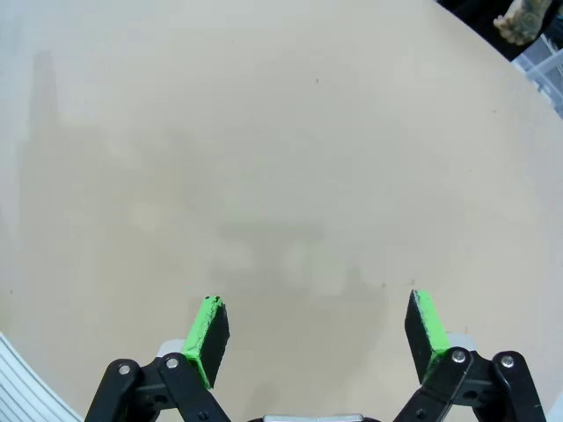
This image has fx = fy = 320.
Which has more distance from the camera: the surface at (446, 265) or the surface at (230, 386)?
[1] the surface at (446, 265)
[2] the surface at (230, 386)
1
At what distance from the camera does the surface at (488, 263) appear?
[1] 64 mm
[2] 125 mm
[3] 246 mm
3
If I drew a straight line from the surface at (446, 265) to the surface at (418, 309), how long would it be?
[1] 344 mm
[2] 157 mm
2
From the camera, how far is the surface at (126, 59)?
[1] 536 mm
[2] 247 mm
2
If you measured straight from the surface at (126, 59) to the surface at (230, 113) with a ruler, what would you get?
[1] 123 mm
[2] 173 mm
1
Which is nearer to us in this shot, the surface at (325, 316) or the surface at (418, 309)?
[1] the surface at (325, 316)
[2] the surface at (418, 309)
2
how far the surface at (488, 263) from the surface at (325, 316)
[1] 100 mm
[2] 64 mm
[3] 157 mm
[4] 41 mm
3
Compute the depth of the surface at (230, 113) in camera coordinates.
[1] 369 mm
[2] 561 mm
[3] 851 mm
[4] 243 mm
4
